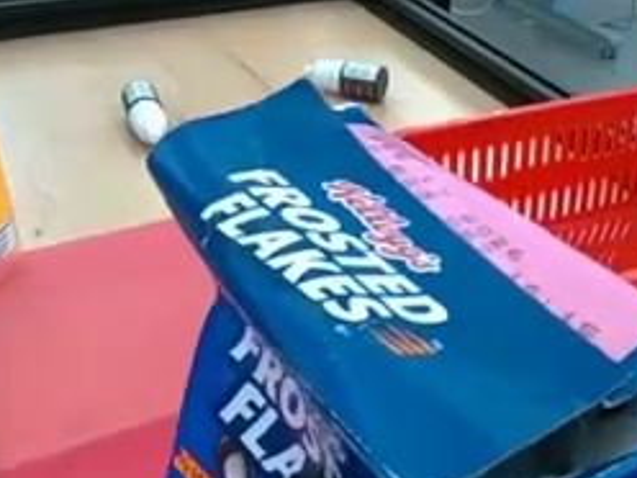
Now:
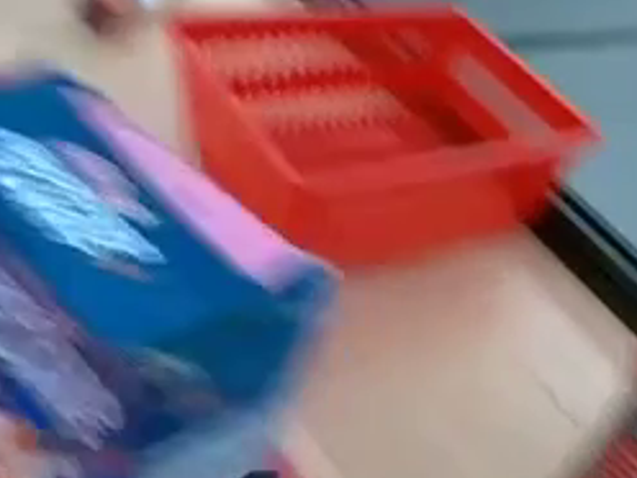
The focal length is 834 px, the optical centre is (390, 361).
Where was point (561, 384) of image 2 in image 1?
out of view
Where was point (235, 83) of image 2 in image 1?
hidden
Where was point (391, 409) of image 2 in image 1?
out of view
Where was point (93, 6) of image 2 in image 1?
hidden
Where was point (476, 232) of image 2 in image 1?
out of view
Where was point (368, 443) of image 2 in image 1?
out of view
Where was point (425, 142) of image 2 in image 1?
out of view
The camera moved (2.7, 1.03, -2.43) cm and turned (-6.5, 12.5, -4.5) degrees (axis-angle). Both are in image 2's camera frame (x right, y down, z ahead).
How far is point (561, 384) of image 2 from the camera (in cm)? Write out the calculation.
Match in image 1: out of view, so can't triangulate
Estimated depth ~ 32.5 cm
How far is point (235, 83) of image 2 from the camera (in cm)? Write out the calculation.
Match in image 1: hidden, so can't triangulate
Estimated depth ~ 34.7 cm
